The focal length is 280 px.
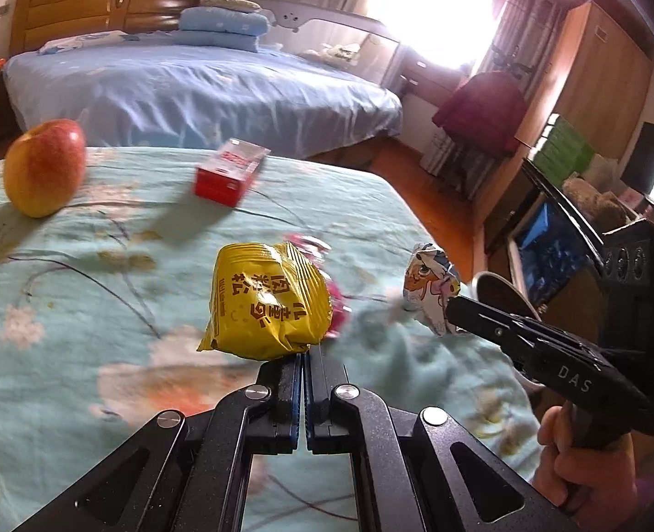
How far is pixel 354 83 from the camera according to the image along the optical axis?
103.0cm

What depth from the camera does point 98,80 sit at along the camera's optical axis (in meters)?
0.259

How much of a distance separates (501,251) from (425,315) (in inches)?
46.58

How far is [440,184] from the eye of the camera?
7.089ft

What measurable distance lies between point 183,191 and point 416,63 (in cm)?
263.5

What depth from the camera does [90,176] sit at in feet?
0.664

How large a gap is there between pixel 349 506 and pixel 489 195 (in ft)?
6.876

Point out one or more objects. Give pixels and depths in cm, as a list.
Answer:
- yellow snack bag (267, 306): 9.8 cm
- green flowered table (59, 313): 11.8 cm

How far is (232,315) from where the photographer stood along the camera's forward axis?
94mm

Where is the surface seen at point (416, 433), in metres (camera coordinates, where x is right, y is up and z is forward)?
(0.027, -0.047, 0.067)

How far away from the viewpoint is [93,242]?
0.536 ft

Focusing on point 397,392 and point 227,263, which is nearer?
point 227,263

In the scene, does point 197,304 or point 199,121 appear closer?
point 197,304

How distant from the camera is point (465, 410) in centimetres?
18.6

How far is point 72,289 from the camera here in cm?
13.4

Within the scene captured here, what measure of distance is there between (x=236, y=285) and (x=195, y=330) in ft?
0.266

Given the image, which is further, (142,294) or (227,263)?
(142,294)

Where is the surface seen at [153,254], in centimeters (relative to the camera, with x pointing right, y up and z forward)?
(-12.8, 0.8, 18.2)
